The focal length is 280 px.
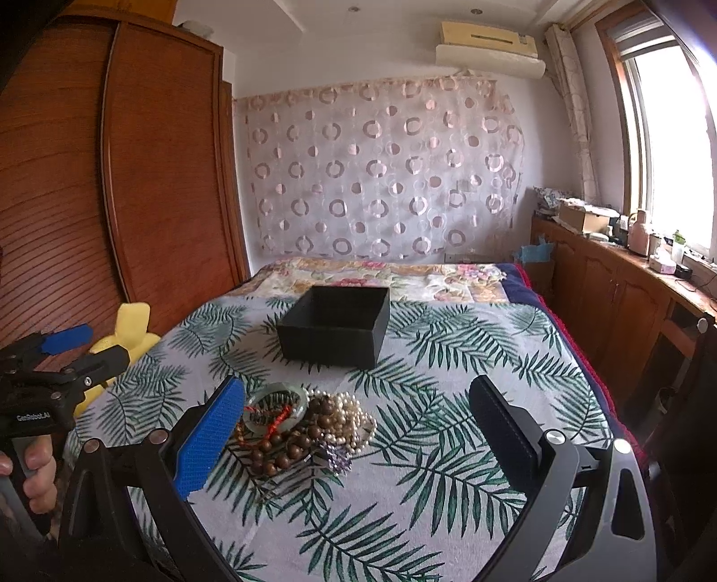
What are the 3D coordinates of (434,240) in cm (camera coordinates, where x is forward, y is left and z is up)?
(211.1, -61.8, 48.8)

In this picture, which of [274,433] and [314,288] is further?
[314,288]

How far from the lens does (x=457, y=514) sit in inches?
6.23

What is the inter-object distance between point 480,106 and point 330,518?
2.370 m

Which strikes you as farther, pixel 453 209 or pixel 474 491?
pixel 453 209

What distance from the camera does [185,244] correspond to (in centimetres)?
103.9

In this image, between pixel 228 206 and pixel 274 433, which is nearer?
pixel 274 433

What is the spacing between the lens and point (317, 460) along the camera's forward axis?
0.220 meters

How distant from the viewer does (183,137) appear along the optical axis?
895 mm

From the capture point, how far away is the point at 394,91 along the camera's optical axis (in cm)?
164.4

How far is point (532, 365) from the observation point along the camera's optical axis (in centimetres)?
30.0

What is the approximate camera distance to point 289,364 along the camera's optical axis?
0.354 metres

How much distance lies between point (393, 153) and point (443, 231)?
28.72 inches

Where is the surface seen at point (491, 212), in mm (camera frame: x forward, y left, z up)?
(1895, -1048, 697)

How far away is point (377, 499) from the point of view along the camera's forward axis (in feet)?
0.595

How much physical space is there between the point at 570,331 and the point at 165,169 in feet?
7.524

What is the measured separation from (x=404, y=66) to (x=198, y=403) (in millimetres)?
2379
